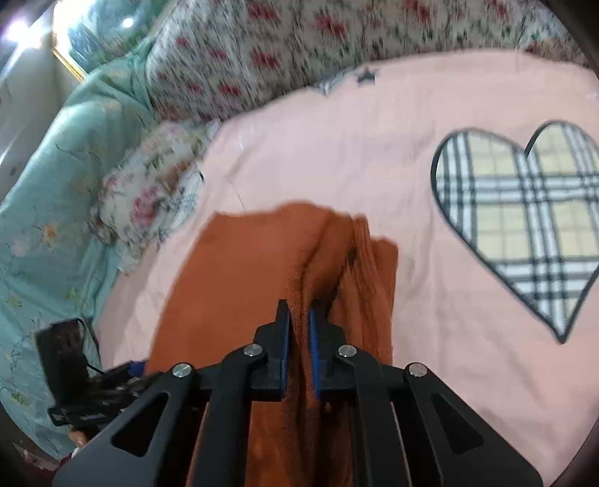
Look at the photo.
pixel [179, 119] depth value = 55 centimeters
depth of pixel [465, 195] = 15 centimeters
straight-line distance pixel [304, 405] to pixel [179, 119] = 74 centimeters
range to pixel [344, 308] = 12 centimeters
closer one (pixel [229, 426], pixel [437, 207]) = pixel [229, 426]
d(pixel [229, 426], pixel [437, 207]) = 20 centimeters
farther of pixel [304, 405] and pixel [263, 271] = pixel [263, 271]
